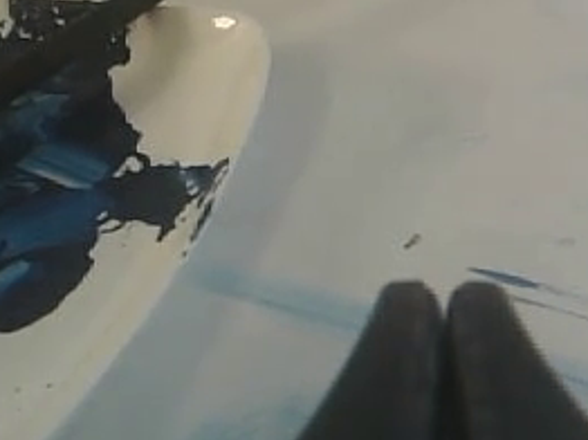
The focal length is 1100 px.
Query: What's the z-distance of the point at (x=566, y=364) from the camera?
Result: 31.7cm from the camera.
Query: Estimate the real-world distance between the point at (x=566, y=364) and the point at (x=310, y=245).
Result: Somewhere around 9.3cm.
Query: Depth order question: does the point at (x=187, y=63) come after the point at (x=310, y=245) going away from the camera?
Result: yes
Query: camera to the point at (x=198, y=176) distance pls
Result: 39.0cm.
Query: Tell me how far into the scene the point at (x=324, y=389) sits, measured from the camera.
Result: That's 32.3cm.
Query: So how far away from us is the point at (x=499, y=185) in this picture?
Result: Approximately 37.6cm.
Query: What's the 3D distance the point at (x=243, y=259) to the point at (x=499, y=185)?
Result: It comes to 9.0cm.
